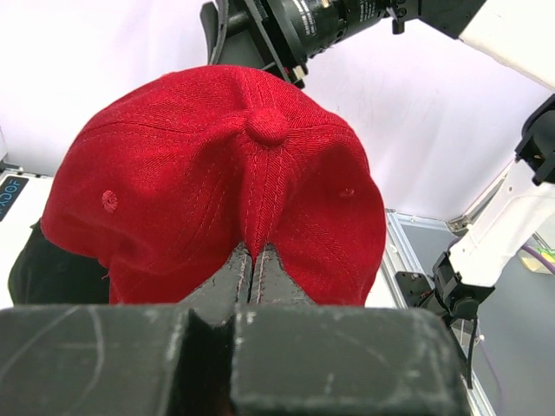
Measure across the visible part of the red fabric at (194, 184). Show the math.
Real size ≈ 14.9 cm
Edge pixels: (53, 183), (375, 186)
Apparent size = √((375 − 53)² + (186 − 183)²) = 322 px
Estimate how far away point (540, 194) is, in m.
0.40
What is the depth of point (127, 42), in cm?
52.2
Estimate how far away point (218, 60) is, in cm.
25.1
